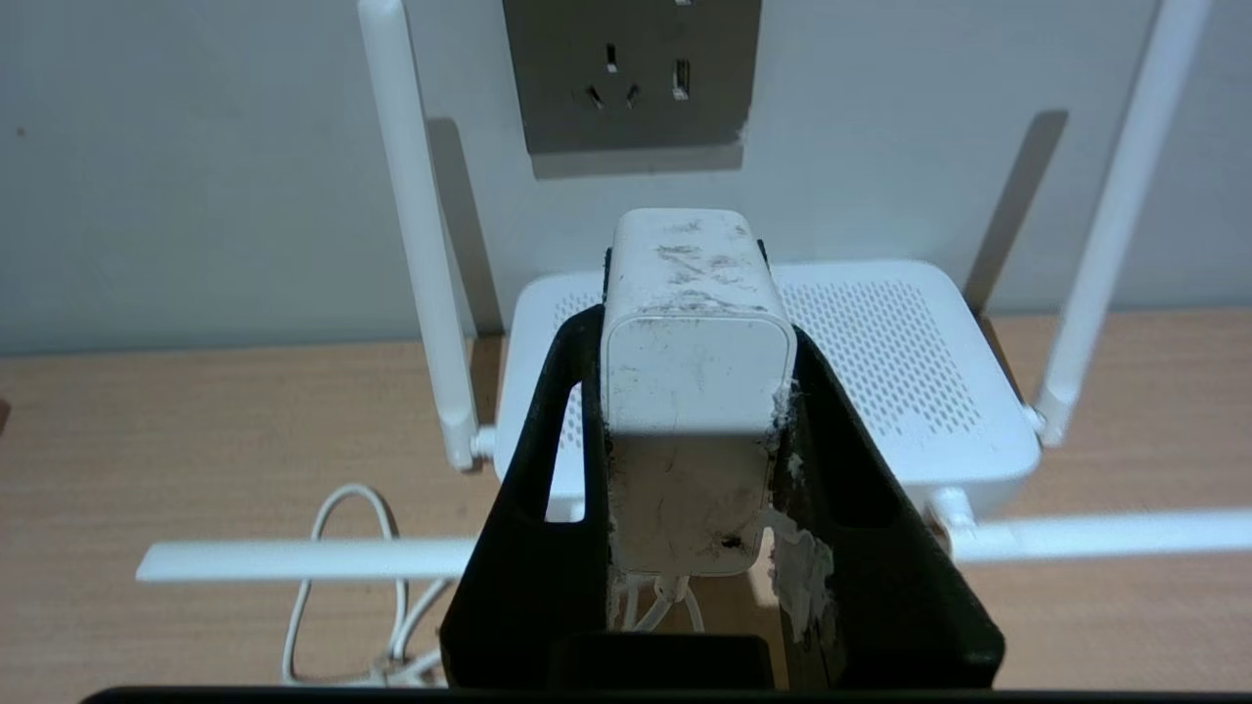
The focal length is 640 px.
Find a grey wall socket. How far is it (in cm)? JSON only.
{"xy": [630, 72], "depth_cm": 23.1}
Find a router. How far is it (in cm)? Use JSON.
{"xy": [879, 363], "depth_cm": 24.7}
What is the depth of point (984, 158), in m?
0.27
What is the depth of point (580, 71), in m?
0.23
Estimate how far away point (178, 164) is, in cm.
25.7
